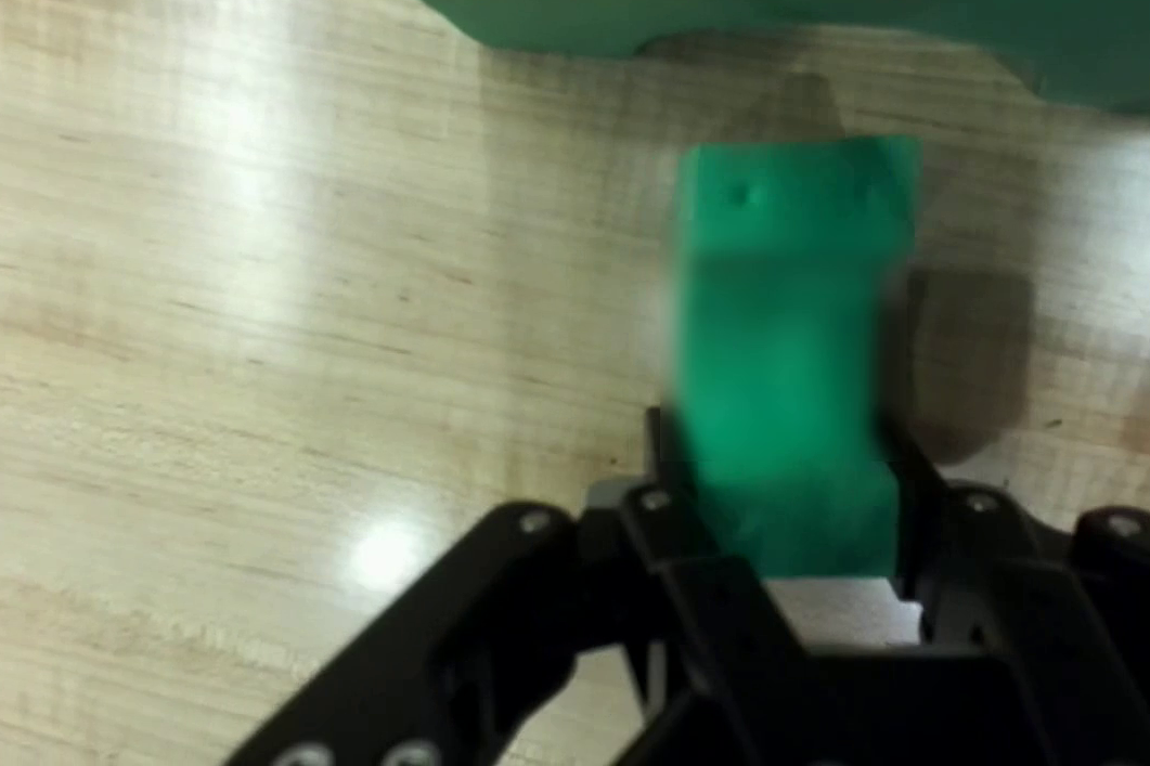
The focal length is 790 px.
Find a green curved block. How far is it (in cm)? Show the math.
Position in the image: (790, 354)
Edge pixels: (777, 577), (800, 143)
Apparent span = √((800 - 777)² + (577 - 143)²) = 435 px
Physical span ≈ 7.2 cm
Distance from the camera = focal length × physical span / apparent span = 790 × 7.2 / 435 = 13.1 cm
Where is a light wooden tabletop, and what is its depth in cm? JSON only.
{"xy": [260, 418], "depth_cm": 19.6}
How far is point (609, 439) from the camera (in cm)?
18.5
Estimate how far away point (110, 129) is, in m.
0.187
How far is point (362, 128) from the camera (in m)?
0.180
